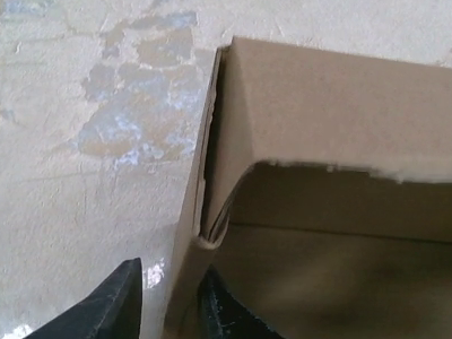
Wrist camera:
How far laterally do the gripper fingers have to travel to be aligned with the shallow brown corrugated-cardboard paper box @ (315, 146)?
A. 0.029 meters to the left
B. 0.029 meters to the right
B

